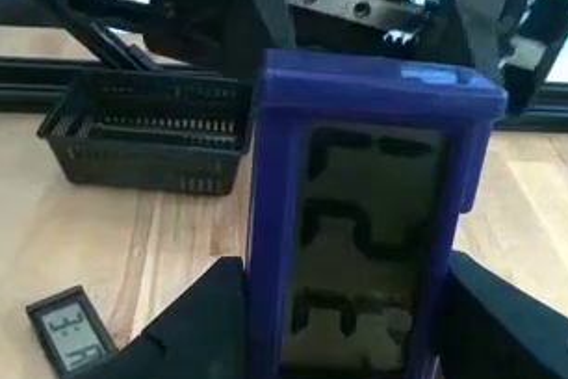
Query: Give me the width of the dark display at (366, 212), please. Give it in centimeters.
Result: Width-wise, the dark display at (366, 212) comes in at 1.9 cm.
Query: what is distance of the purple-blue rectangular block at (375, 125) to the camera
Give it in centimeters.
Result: Seen from the camera, the purple-blue rectangular block at (375, 125) lies at a depth of 8.0 cm.
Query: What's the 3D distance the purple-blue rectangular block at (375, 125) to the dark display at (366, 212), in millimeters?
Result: The purple-blue rectangular block at (375, 125) and the dark display at (366, 212) are 13 mm apart.
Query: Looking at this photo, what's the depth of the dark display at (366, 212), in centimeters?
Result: Along the camera's viewing axis, the dark display at (366, 212) is 8.5 cm out.
